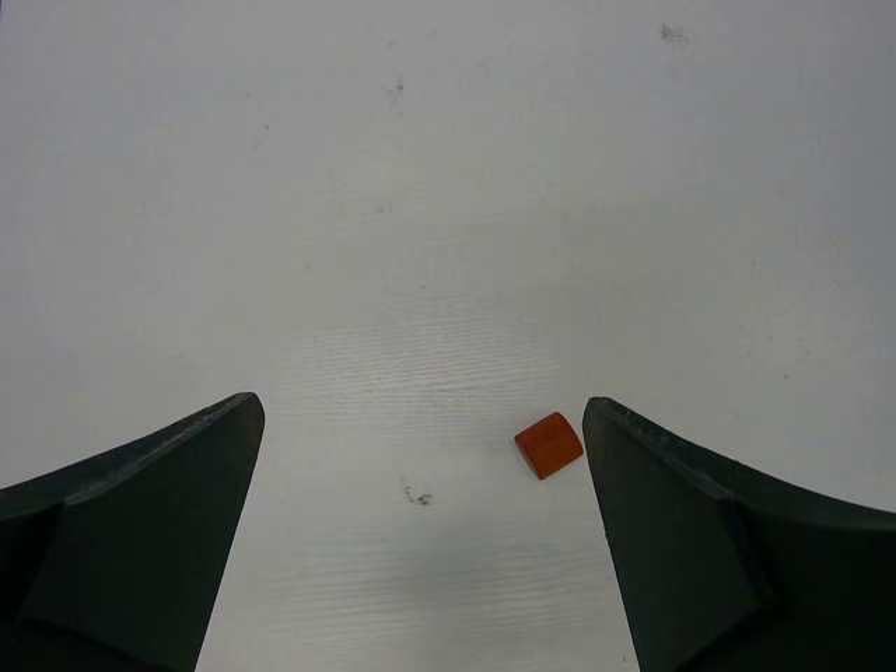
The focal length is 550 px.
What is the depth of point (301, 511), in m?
0.323
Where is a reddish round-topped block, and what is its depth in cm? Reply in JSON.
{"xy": [546, 443], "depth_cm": 30.8}
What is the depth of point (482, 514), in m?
0.320
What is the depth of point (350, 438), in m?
0.330
